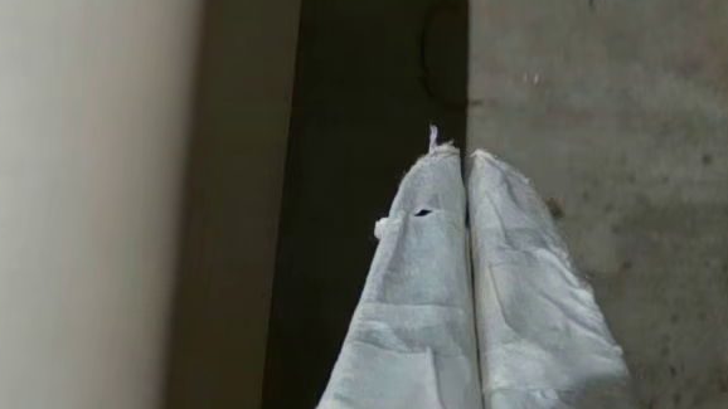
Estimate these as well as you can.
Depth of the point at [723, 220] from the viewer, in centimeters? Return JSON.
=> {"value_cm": 66.5}
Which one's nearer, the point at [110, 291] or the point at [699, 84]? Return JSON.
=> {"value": "point at [110, 291]"}
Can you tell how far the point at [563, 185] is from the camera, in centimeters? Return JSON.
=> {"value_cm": 67.8}
